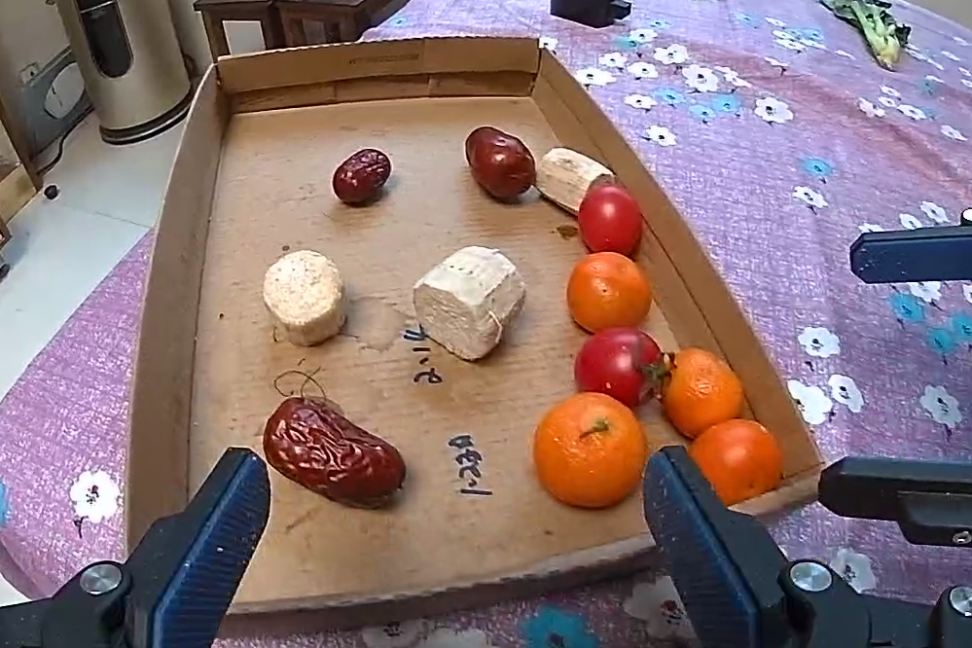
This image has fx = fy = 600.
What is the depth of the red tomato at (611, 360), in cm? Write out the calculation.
Real size ≈ 2.9 cm
Opposite edges: (579, 350), (661, 376)
Apparent size = √((661 − 579)² + (376 − 350)²) = 86 px
Distance = focal length × real size ÷ apparent size = 600 × 2.9 ÷ 86 = 20.2 cm
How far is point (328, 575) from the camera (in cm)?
16.7
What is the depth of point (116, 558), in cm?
17.3
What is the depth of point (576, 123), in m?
0.320
